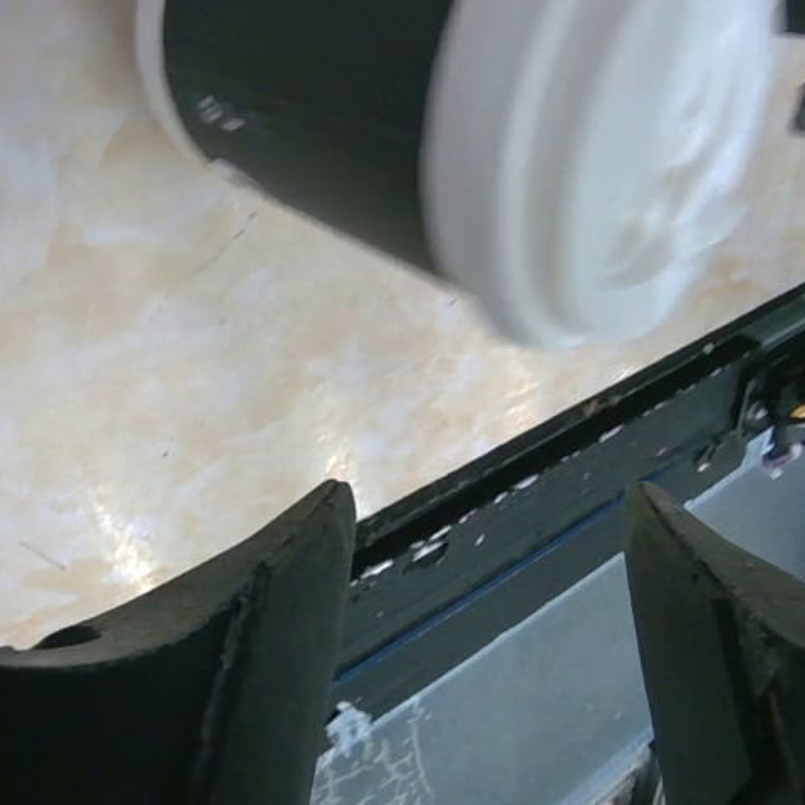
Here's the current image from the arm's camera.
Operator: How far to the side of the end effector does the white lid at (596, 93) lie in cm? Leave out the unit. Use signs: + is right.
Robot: 1.5
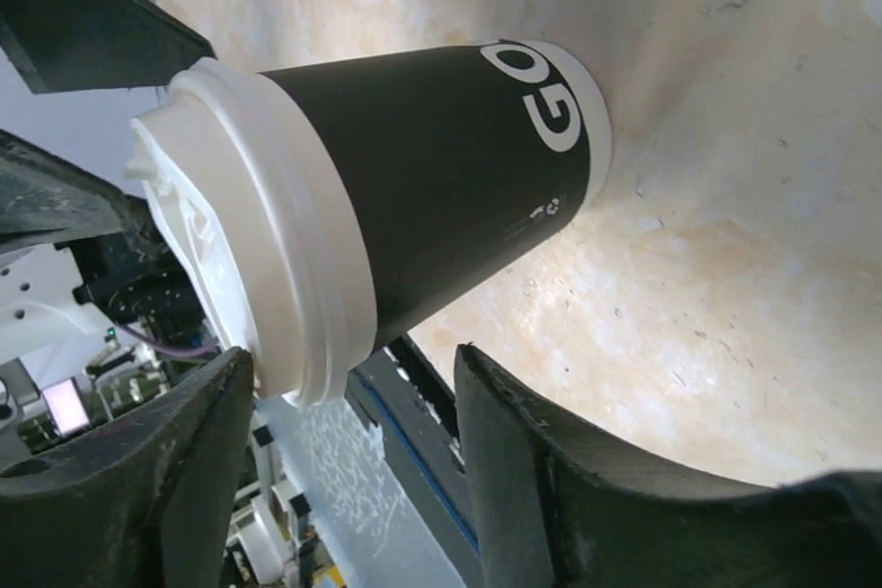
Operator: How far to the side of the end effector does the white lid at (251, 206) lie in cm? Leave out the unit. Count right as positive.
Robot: -2.0
